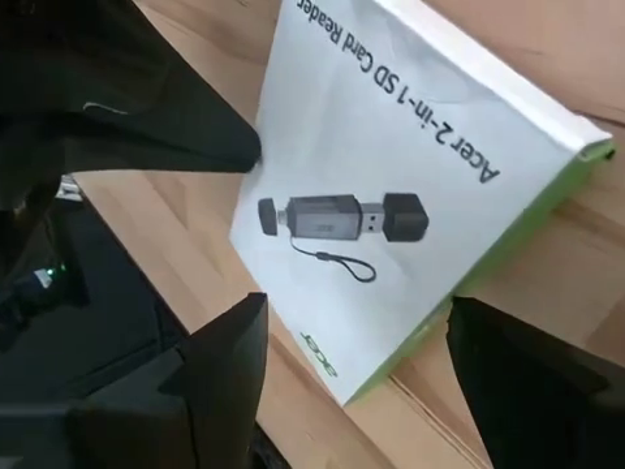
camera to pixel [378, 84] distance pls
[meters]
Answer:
roughly 0.100 meters
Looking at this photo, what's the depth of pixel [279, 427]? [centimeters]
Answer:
roughly 24.7 centimeters
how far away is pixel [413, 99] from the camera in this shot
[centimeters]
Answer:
roughly 9.3 centimeters
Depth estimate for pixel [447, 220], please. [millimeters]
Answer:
roughly 95 millimeters
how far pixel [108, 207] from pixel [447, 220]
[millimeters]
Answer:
roughly 366 millimeters
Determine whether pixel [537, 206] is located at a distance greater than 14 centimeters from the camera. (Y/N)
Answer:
N
